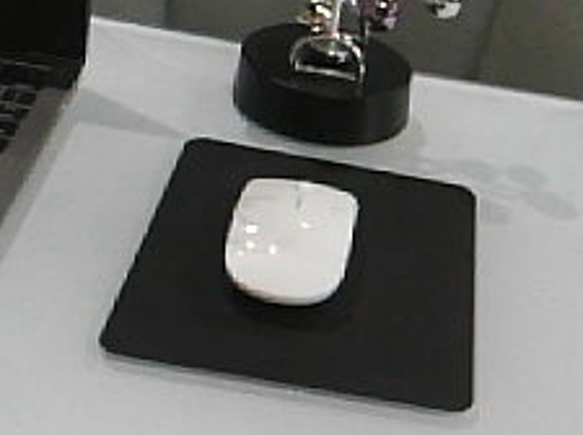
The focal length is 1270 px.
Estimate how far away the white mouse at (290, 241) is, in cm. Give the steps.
True size ≈ 5.7 cm
Endpoints: (230, 230), (349, 253)
Size in the image = √((349 - 230)² + (253 - 230)²) = 121 px
Distance from the camera = focal length · true size / size in the image = 1270 · 5.7 / 121 = 59.8 cm
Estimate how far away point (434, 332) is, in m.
0.60
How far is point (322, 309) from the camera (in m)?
0.60
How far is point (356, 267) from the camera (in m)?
0.63
